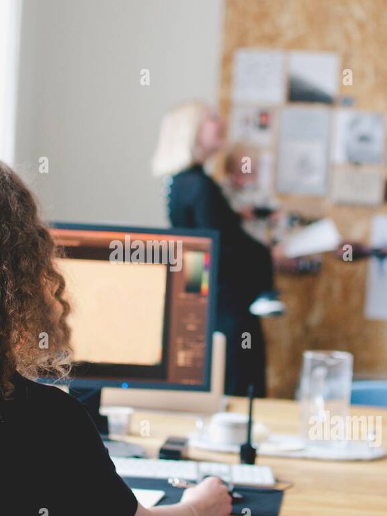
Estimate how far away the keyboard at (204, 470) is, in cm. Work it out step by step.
Edge pixels: (114, 465), (275, 478)
Physical size ≈ 34.9 cm
Size in pixels = √((275 - 114)² + (478 - 465)²) = 162 px
Focal length ≈ 860 px
Depth = focal length × physical size / size in pixels = 860 × 34.9 / 162 = 185.3 cm
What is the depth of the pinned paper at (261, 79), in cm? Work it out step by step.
Edge pixels: (259, 48), (259, 104)
Physical size ≈ 29.0 cm
Size in pixels = 104 - 48 = 56 px
Depth = focal length × physical size / size in pixels = 860 × 29.0 / 56 = 445.4 cm
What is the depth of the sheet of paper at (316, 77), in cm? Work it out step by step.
Edge pixels: (313, 51), (313, 103)
Physical size ≈ 26.8 cm
Size in pixels = 103 - 51 = 52 px
Depth = focal length × physical size / size in pixels = 860 × 26.8 / 52 = 443.2 cm
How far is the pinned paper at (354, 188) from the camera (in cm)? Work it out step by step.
Edge pixels: (330, 185), (384, 185)
Physical size ≈ 27.8 cm
Size in pixels = 384 - 330 = 54 px
Depth = focal length × physical size / size in pixels = 860 × 27.8 / 54 = 442.7 cm
